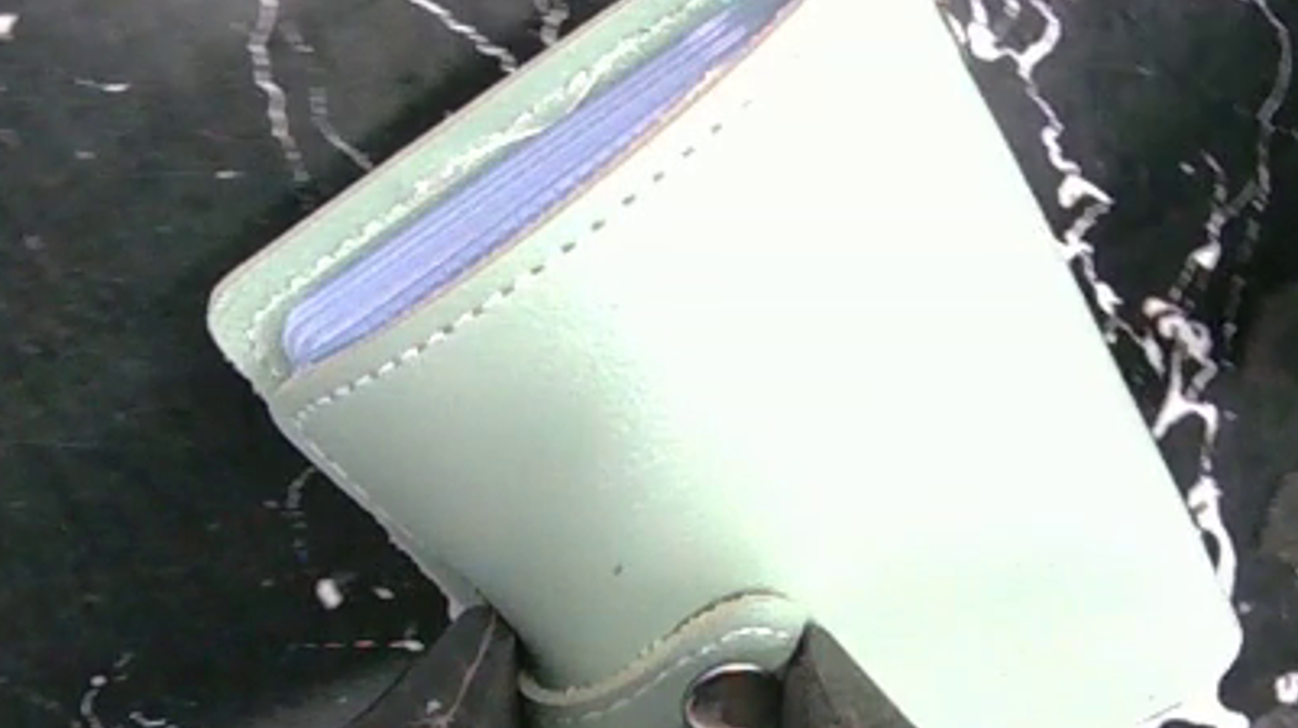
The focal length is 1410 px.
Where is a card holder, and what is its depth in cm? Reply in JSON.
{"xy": [671, 344], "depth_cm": 11.8}
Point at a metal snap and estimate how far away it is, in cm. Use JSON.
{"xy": [739, 687], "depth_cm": 13.5}
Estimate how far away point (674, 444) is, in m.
0.12
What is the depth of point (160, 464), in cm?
15.7
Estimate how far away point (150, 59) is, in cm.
14.1
